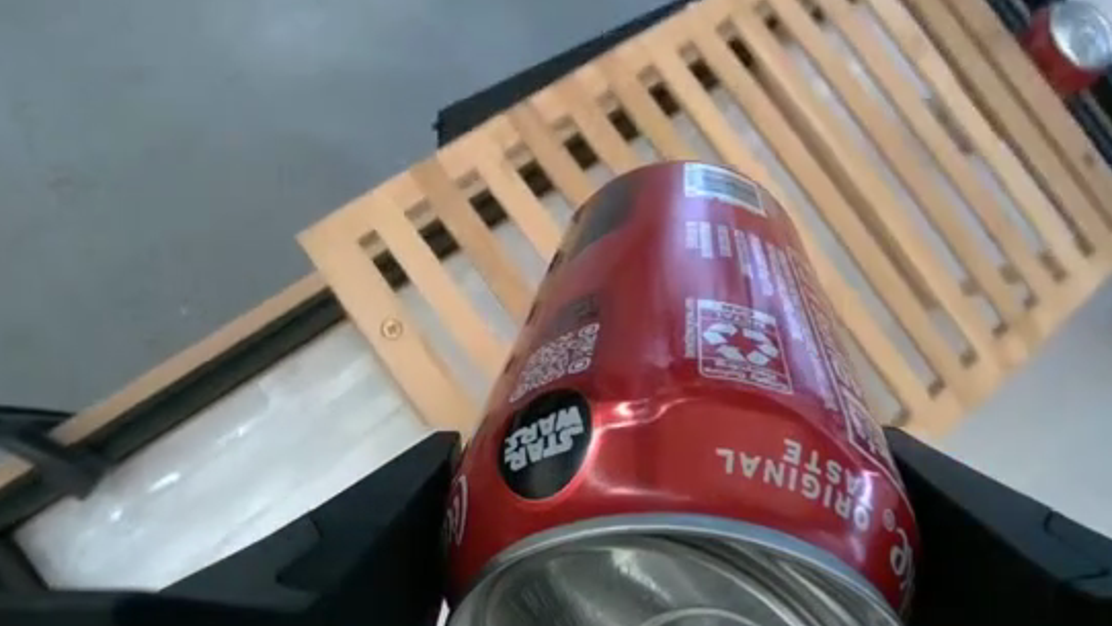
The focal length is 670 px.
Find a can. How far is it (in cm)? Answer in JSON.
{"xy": [1069, 31], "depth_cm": 45.6}
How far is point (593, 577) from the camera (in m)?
0.068
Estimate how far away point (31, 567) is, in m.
0.378
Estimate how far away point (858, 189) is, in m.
0.341
